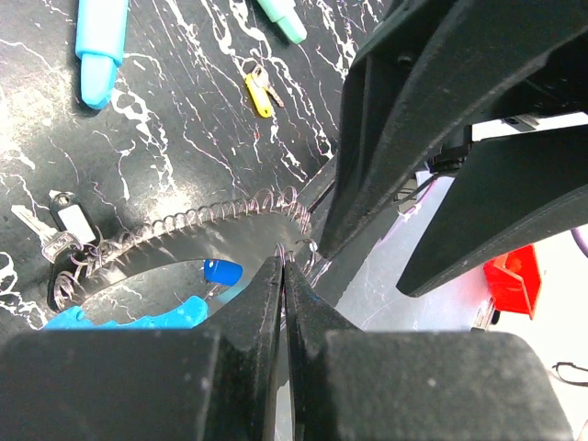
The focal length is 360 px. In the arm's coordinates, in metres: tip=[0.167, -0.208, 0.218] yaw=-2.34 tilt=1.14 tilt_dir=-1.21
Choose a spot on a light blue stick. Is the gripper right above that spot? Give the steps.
Light blue stick: at (96, 46)
Where the gripper would land: (119, 260)
Offset right in the picture ≈ -0.037 m
Offset up in the picture ≈ 0.155 m
Picture right, in the arm's axes = (cos(yaw), sin(yaw)) = (cos(-2.34), sin(-2.34)) = (-0.696, -0.718)
Picture up, in the arm's axes = (-sin(yaw), cos(yaw)) = (0.718, -0.696)
Move = offset right · picture right + offset up · picture up = -0.037 · (-0.696, -0.718) + 0.155 · (0.718, -0.696) = (0.137, -0.081) m
Goal = tip + move = (0.167, -0.208) + (0.137, -0.081) = (0.304, -0.289) m
Distance to move = √(0.137² + (-0.081)²) = 0.159 m
Lined up (within 0.02 m)? 0.159 ≥ 0.02, so no
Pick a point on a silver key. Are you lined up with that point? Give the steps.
Silver key: at (32, 224)
Where the gripper would land: (119, 260)
Offset right in the picture ≈ -0.062 m
Offset up in the picture ≈ 0.025 m
Picture right, in the arm's axes = (cos(yaw), sin(yaw)) = (cos(-2.34), sin(-2.34)) = (-0.696, -0.718)
Picture up, in the arm's axes = (-sin(yaw), cos(yaw)) = (0.718, -0.696)
Move = offset right · picture right + offset up · picture up = -0.062 · (-0.696, -0.718) + 0.025 · (0.718, -0.696) = (0.061, 0.027) m
Goal = tip + move = (0.167, -0.208) + (0.061, 0.027) = (0.228, -0.181) m
Distance to move = √(0.061² + 0.027²) = 0.067 m
Lined up (within 0.02 m)? 0.067 ≥ 0.02, so no
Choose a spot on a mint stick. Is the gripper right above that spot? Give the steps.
Mint stick: at (284, 18)
Where the gripper would land: (119, 260)
Offset right in the picture ≈ 0.147 m
Offset up in the picture ≈ 0.265 m
Picture right, in the arm's axes = (cos(yaw), sin(yaw)) = (cos(-2.34), sin(-2.34)) = (-0.696, -0.718)
Picture up, in the arm's axes = (-sin(yaw), cos(yaw)) = (0.718, -0.696)
Move = offset right · picture right + offset up · picture up = 0.147 · (-0.696, -0.718) + 0.265 · (0.718, -0.696) = (0.088, -0.290) m
Goal = tip + move = (0.167, -0.208) + (0.088, -0.290) = (0.255, -0.498) m
Distance to move = √(0.088² + (-0.290)²) = 0.303 m
Lined up (within 0.02 m)? 0.303 ≥ 0.02, so no
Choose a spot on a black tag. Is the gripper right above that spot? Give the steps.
Black tag: at (72, 220)
Where the gripper would land: (119, 260)
Offset right in the picture ≈ -0.038 m
Offset up in the picture ≈ 0.029 m
Picture right, in the arm's axes = (cos(yaw), sin(yaw)) = (cos(-2.34), sin(-2.34)) = (-0.696, -0.718)
Picture up, in the arm's axes = (-sin(yaw), cos(yaw)) = (0.718, -0.696)
Move = offset right · picture right + offset up · picture up = -0.038 · (-0.696, -0.718) + 0.029 · (0.718, -0.696) = (0.047, 0.007) m
Goal = tip + move = (0.167, -0.208) + (0.047, 0.007) = (0.214, -0.201) m
Distance to move = √(0.047² + 0.007²) = 0.048 m
Lined up (within 0.02 m)? 0.048 ≥ 0.02, so no
